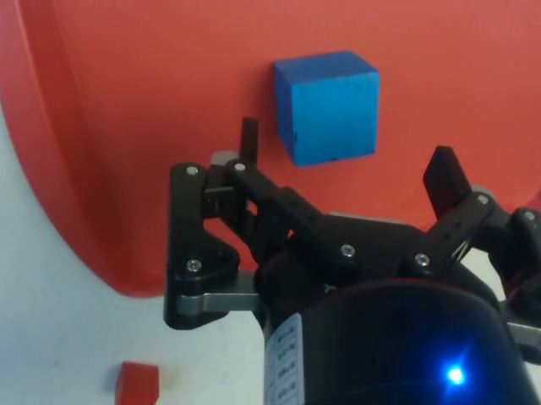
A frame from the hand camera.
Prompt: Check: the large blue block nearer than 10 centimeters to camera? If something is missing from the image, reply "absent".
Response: No.

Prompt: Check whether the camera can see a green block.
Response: No.

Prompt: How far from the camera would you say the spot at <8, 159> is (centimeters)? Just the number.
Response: 30.9

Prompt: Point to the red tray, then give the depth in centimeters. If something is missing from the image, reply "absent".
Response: <152, 76>, 29.9 centimeters

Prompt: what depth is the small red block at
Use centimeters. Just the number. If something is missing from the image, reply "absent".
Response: 40.8

